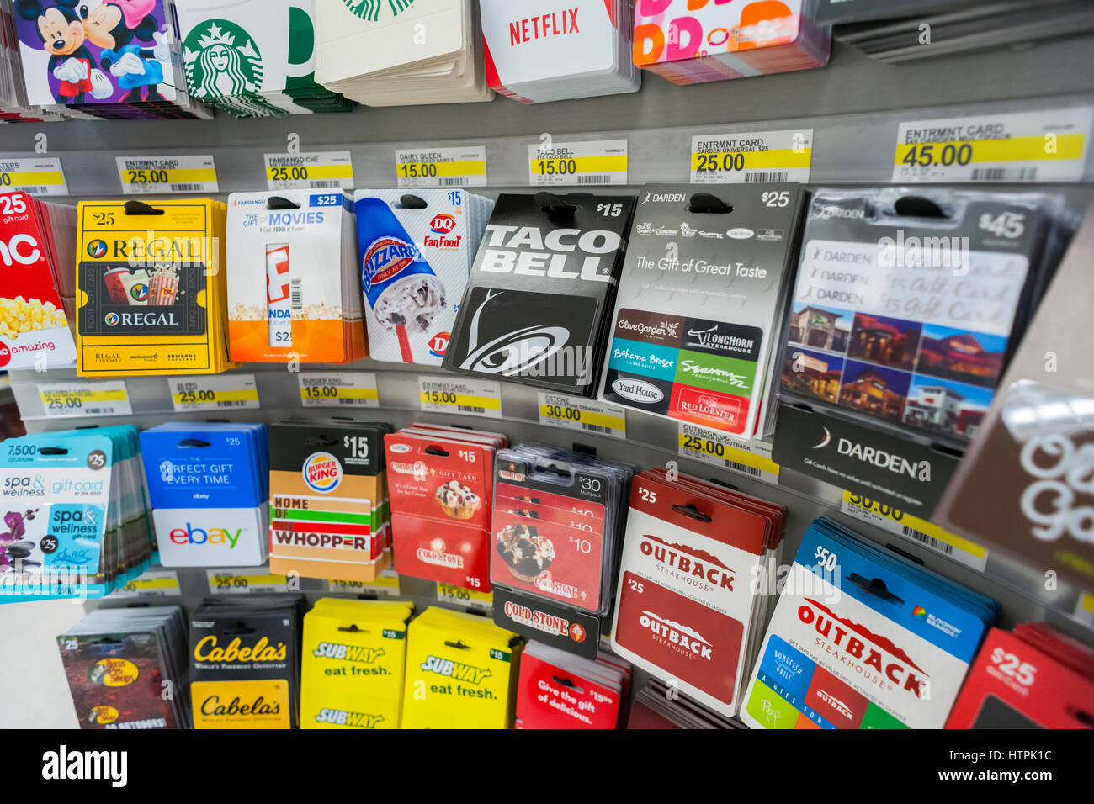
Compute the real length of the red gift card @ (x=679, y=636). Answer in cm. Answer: 7.8 cm.
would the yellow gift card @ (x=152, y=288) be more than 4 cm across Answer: Yep.
